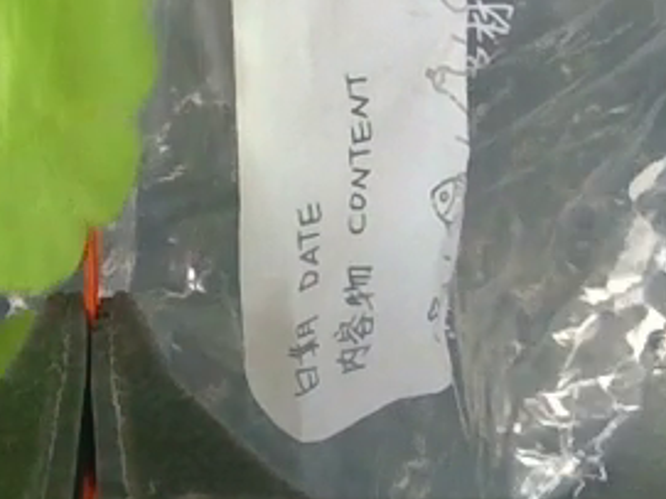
What's the distance between the surface at 384,89 and the surface at 11,428? A rough figure will do.
=> about 8 centimeters
The surface at 11,428 is how far from the camera? A rough figure will do.
=> about 9 centimeters
Tell me whether the surface at 659,365 is closer to the camera than the surface at 384,89.
=> no
Quick sanity check: the surface at 654,399 more than 19 centimeters out from the camera?
=> yes
The surface at 1,468 and the surface at 25,40: which is further from the camera?
=> the surface at 25,40
